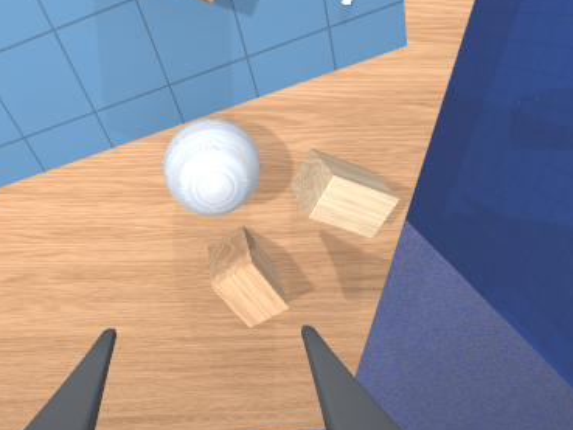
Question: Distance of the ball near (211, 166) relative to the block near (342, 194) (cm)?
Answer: 8.1

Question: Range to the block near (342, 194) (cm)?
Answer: 21.9

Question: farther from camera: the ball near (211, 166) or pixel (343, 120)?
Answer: pixel (343, 120)

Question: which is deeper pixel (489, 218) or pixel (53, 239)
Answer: pixel (489, 218)

